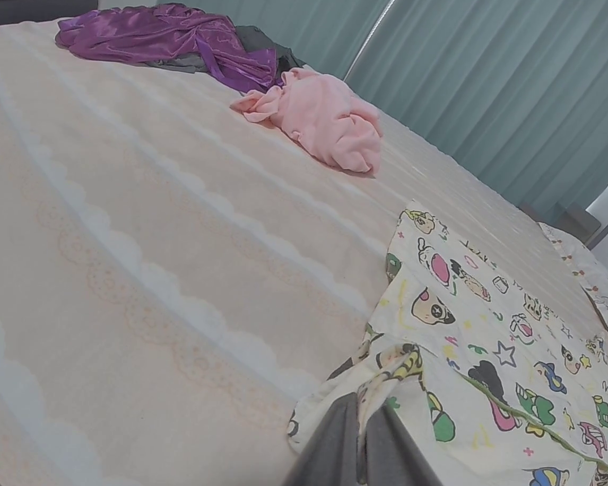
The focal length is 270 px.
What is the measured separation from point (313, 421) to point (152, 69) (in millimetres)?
485

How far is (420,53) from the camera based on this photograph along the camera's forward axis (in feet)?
3.91

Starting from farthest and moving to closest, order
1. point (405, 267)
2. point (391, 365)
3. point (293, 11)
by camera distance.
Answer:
point (293, 11) → point (405, 267) → point (391, 365)

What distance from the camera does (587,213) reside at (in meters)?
1.05

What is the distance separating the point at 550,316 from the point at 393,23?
1551mm

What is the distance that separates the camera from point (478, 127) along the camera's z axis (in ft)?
4.08

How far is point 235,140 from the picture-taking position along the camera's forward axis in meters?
0.28

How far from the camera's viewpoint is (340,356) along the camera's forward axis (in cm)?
13.8

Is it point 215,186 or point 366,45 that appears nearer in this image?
point 215,186

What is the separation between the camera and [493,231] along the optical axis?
0.49m

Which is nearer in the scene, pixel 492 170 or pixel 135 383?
pixel 135 383

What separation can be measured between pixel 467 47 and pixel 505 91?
311 millimetres

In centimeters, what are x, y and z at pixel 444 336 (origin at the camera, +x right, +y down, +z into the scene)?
(10.1, 6.9, 17.6)

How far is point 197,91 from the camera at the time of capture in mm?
353

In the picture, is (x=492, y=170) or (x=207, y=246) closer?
(x=207, y=246)

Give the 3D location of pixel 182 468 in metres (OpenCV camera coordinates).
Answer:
(-0.046, 0.076, 0.076)

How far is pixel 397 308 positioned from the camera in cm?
18.0

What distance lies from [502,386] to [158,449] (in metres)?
0.22

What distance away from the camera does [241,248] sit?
17.2 centimetres

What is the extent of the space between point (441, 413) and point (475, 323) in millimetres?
130

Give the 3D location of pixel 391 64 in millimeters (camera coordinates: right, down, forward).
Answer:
(427, -964, 1276)

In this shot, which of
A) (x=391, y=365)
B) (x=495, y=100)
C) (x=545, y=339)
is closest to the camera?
(x=391, y=365)

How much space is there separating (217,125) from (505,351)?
0.38 m
